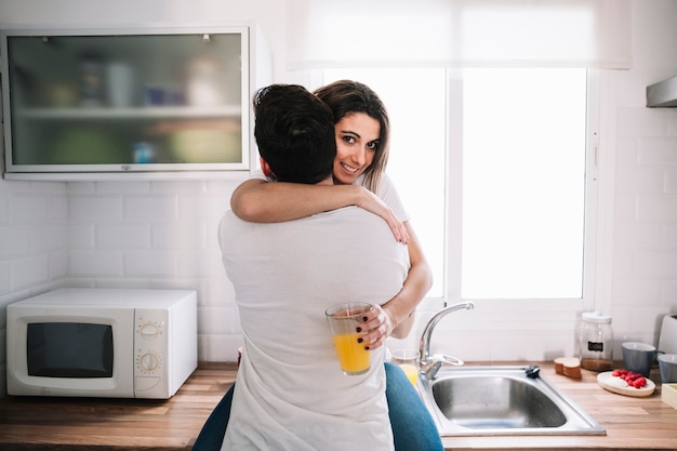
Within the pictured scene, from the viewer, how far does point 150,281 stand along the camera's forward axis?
6.82ft

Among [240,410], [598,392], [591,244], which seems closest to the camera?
[240,410]

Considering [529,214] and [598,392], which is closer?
[598,392]

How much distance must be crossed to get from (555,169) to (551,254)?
1.22ft

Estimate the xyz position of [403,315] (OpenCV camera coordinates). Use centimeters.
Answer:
(14, 19, 107)

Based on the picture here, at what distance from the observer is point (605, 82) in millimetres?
2047

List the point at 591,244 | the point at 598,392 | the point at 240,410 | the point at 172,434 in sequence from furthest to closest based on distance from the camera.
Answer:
the point at 591,244, the point at 598,392, the point at 172,434, the point at 240,410

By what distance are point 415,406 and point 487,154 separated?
1223 mm

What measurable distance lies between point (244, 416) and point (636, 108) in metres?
1.96

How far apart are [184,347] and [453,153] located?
1.32 m

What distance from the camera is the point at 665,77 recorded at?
2.04m

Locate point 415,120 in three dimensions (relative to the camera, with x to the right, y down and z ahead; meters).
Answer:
(0.33, -0.45, 2.11)

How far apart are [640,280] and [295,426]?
1772 millimetres

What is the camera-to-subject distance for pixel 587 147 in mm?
2076

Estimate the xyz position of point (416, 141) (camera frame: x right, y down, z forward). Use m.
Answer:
(0.33, -0.36, 2.12)

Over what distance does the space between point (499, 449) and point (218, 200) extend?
137 centimetres

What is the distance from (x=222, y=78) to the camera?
5.53 feet

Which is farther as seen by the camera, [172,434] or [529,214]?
[529,214]

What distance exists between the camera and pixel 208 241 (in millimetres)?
2066

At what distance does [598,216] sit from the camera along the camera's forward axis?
2084mm

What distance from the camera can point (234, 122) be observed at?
1690mm

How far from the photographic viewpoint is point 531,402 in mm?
1851

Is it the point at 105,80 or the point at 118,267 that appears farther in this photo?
the point at 118,267
